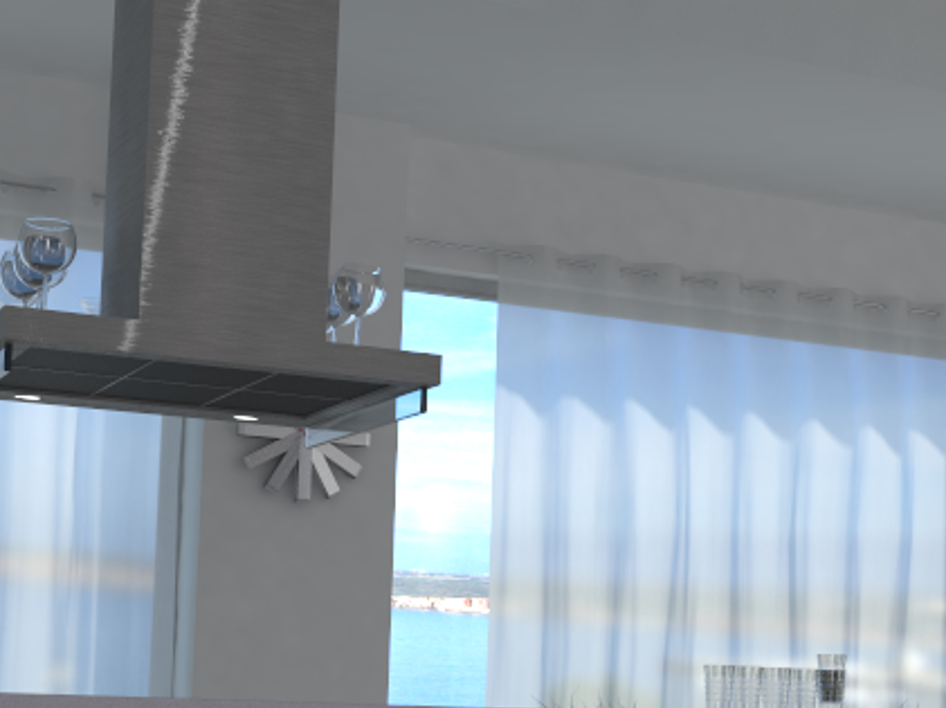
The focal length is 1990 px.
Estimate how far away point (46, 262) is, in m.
4.263
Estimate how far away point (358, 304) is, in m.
4.620
